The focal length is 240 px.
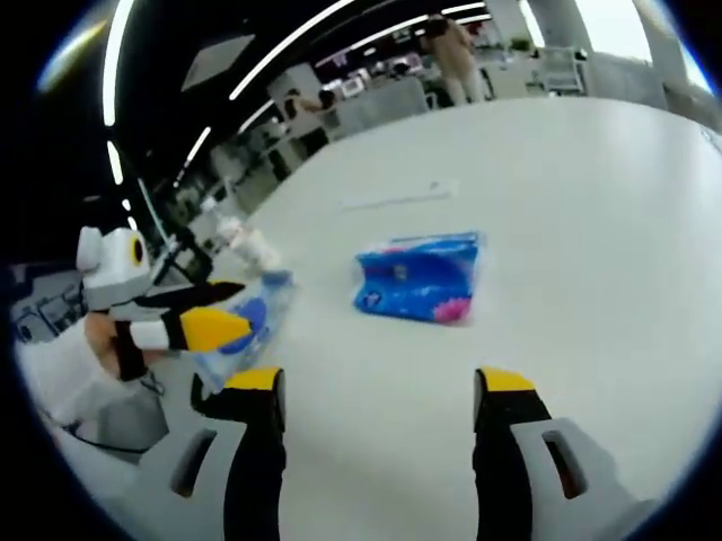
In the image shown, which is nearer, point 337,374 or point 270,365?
point 337,374

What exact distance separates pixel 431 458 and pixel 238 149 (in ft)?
17.054

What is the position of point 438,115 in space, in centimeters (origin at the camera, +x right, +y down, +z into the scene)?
(21.7, -50.5, 68.4)

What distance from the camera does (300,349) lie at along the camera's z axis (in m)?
0.258

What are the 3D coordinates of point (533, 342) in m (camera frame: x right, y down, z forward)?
(0.127, 0.063, 0.154)

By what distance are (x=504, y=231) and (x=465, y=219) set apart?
0.058m

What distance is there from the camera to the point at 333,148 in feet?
3.107

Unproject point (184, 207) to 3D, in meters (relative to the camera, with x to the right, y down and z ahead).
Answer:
(-3.933, -1.152, 3.711)

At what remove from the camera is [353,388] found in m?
0.199

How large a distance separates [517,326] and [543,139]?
399 millimetres

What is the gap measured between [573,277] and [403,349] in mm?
177

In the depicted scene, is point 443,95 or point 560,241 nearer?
point 560,241

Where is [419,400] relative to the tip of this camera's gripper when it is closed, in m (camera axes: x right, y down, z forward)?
(0.024, 0.055, 0.040)

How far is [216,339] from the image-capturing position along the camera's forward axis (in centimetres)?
13.6

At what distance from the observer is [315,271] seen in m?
0.353

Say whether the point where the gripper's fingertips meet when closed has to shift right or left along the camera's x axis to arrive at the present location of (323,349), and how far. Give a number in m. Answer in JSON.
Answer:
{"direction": "left", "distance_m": 0.067}

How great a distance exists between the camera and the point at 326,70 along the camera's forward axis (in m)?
2.674

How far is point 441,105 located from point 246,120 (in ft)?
12.092

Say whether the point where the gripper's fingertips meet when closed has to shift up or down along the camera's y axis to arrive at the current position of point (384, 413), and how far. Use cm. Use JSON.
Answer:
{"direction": "down", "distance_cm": 6.9}

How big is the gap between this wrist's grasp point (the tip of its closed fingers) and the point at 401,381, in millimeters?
74

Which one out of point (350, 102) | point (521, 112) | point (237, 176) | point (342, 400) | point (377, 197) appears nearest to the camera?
point (342, 400)

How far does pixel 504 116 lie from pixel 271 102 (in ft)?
15.222

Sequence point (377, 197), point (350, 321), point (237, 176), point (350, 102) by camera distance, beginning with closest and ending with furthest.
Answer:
point (350, 321) → point (377, 197) → point (350, 102) → point (237, 176)

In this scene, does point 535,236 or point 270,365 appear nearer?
point 535,236

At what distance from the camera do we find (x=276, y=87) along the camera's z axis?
3.272 metres

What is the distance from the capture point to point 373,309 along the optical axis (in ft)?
0.807

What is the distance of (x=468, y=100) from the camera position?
1988 mm
